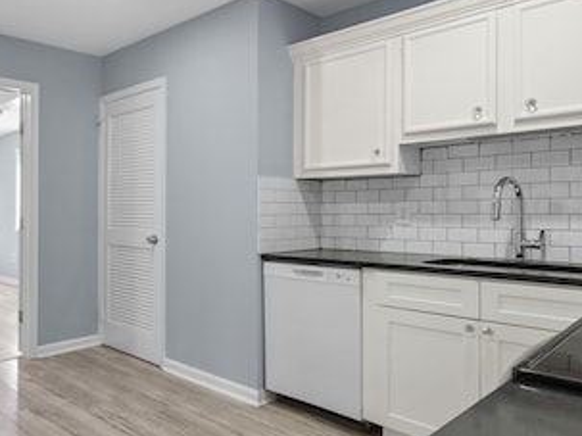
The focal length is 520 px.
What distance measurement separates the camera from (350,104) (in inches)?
127

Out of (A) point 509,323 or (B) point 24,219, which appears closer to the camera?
(A) point 509,323

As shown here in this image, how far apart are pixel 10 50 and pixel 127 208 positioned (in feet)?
4.88

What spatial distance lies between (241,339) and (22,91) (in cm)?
245

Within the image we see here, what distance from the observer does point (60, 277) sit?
381 centimetres

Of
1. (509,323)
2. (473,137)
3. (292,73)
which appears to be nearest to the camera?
(509,323)

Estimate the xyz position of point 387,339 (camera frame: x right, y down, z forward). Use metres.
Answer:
(0.43, 0.60, 2.72)

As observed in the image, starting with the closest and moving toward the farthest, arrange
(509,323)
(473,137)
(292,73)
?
(509,323)
(473,137)
(292,73)

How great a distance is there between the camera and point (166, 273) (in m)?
3.63

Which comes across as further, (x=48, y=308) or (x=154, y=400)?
(x=48, y=308)

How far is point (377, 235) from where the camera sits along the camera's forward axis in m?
3.47

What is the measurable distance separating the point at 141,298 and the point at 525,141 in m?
2.64

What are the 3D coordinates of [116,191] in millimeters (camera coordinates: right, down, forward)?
(-1439, -220, 4009)

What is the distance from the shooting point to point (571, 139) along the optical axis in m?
2.91

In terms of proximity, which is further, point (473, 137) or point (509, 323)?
point (473, 137)

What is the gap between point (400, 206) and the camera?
11.1ft

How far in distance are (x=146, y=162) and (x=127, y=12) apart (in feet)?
3.51

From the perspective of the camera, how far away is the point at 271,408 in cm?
311

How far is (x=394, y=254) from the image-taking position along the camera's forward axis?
3.29 meters

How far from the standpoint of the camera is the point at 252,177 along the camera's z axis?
3.15m

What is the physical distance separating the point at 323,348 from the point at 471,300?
810 mm

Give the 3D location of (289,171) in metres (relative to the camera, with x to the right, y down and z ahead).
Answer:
(-0.05, -0.30, 3.39)

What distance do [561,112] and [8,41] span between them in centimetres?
346
